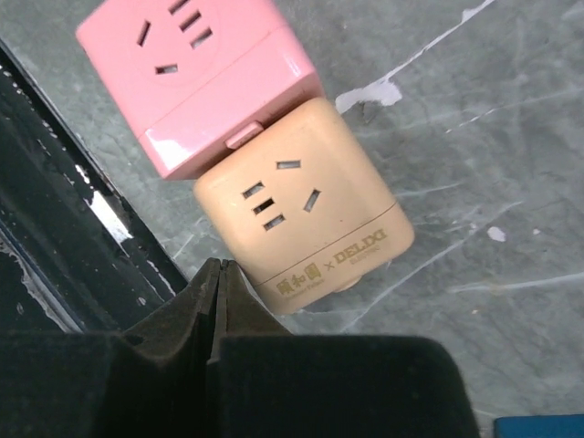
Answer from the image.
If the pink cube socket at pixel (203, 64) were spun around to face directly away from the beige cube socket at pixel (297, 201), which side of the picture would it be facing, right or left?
left
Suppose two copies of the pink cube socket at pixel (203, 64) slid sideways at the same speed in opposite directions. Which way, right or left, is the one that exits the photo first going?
left
